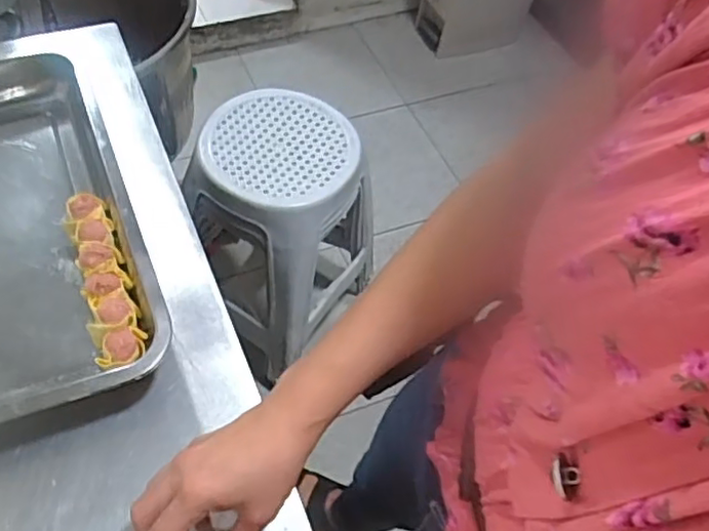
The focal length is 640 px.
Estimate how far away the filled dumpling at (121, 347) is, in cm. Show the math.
Edges: (96, 344), (147, 344)
True size ~ 3.9 cm
Size in the image = 147 - 96 = 51 px
Distance from the camera = focal length * true size / size in the image = 640 * 3.9 / 51 = 48.9 cm
